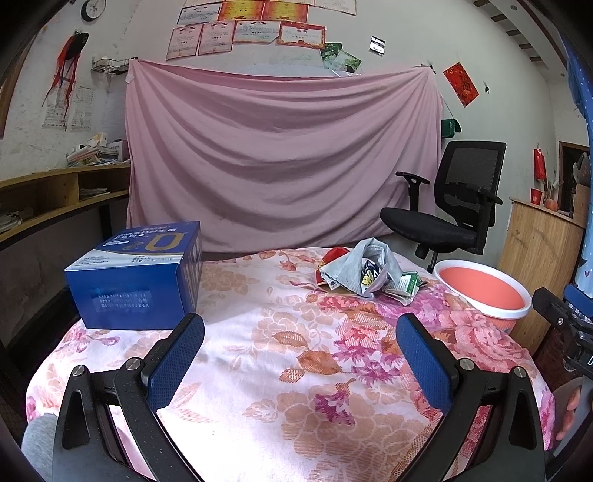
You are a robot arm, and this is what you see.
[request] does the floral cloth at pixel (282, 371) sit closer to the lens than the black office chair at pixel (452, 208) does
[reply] Yep
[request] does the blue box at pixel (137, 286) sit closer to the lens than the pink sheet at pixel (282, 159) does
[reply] Yep
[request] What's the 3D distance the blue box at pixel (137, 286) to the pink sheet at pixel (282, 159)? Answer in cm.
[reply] 100.9 centimetres
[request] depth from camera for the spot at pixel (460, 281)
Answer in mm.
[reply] 502 millimetres
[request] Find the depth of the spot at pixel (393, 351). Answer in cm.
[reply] 18.0 centimetres
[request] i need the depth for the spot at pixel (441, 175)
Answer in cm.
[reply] 106.4 centimetres
